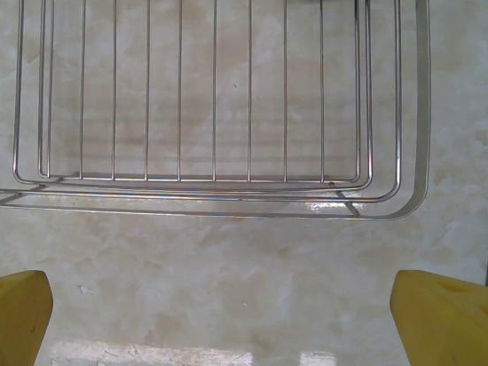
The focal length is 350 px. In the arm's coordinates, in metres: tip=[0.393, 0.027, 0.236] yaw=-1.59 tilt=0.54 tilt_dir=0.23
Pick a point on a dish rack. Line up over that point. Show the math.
Dish rack: at (154, 76)
Spot straight below the gripper: (255, 213)
Error right in the picture ≈ -0.093 m
Error up in the picture ≈ 0.128 m
Picture right, in the arm's axes = (cos(yaw), sin(yaw)) = (cos(-1.59), sin(-1.59)) = (-0.019, -1.000)
Picture up, in the arm's axes = (-sin(yaw), cos(yaw)) = (1.000, -0.019)
Move = error right × picture right + error up × picture up = -0.093 × (-0.019, -1.000) + 0.128 × (1.000, -0.019) = (0.130, 0.091) m
Goal = tip + move = (0.393, 0.027) + (0.130, 0.091) = (0.523, 0.118) m
Distance to move = √(0.130² + 0.091²) = 0.159 m
Lined up before the move (within 0.02 m)? 0.159 ≥ 0.02, so no
